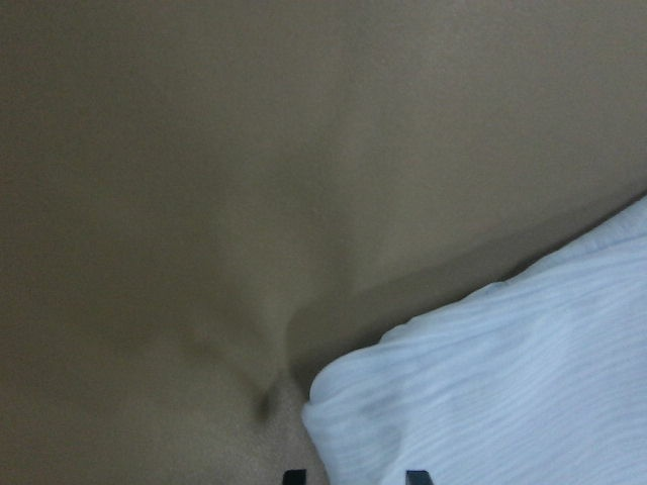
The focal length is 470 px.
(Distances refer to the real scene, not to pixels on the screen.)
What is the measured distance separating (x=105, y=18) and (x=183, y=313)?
86 millimetres

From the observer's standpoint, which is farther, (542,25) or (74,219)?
(542,25)

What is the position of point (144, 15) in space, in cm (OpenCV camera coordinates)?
(-4.9, -6.3, 12.8)

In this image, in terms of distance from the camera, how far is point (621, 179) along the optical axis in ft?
0.627

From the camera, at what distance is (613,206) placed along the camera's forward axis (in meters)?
0.192

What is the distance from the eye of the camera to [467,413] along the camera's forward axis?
17.7 cm

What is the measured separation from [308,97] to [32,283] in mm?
97

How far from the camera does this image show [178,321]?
0.481 ft

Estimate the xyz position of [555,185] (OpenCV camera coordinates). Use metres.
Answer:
(0.089, -0.023, 0.181)

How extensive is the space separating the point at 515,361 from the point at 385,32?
0.417 ft

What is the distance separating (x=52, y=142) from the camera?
127 millimetres

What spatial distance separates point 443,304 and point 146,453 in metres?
0.114

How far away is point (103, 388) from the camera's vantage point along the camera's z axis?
0.470 ft

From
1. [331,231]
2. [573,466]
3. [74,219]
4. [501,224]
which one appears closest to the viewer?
[74,219]

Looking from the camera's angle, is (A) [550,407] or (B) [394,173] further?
(A) [550,407]

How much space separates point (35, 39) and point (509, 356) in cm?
18.2

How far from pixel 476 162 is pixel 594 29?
0.068 meters

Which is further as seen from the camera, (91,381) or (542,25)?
(542,25)

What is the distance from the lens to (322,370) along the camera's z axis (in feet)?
0.511

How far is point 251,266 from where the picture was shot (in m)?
0.149

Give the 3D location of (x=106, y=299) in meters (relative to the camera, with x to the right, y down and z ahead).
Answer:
(-0.064, 0.016, 0.139)

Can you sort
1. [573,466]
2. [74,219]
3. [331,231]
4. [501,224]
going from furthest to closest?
[573,466]
[501,224]
[331,231]
[74,219]

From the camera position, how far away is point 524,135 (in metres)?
0.172
